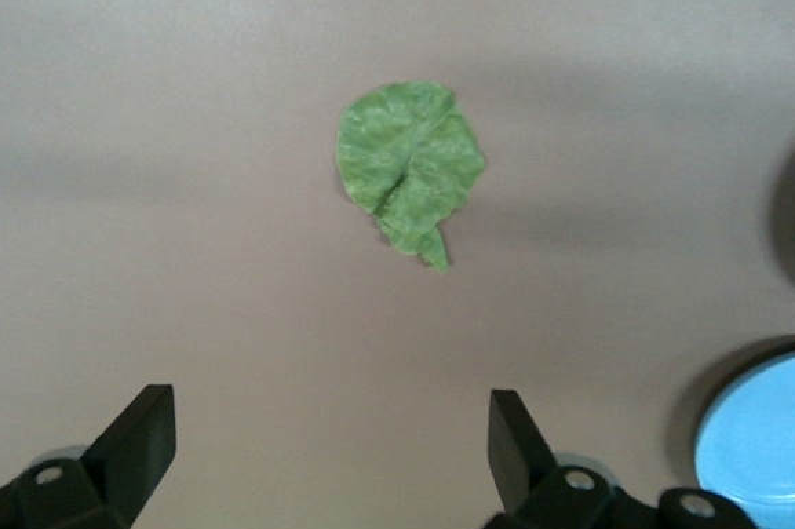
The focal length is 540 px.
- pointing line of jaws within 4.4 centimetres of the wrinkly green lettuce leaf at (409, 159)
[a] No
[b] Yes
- a
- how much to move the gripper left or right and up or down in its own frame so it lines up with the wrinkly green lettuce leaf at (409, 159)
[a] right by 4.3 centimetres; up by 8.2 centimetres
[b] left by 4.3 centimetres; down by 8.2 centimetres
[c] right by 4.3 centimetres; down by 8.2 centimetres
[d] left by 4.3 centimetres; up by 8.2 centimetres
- a
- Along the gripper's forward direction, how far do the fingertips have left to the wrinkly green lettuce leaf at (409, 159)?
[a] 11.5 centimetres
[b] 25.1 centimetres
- b
